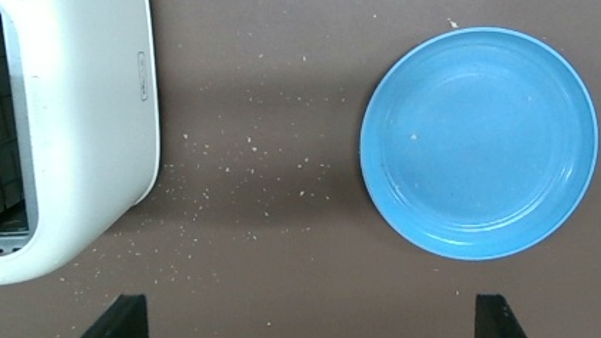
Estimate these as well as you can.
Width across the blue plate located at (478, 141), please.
About 19.9 centimetres

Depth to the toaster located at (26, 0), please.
About 29.5 centimetres

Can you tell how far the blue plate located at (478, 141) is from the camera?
About 47.6 centimetres

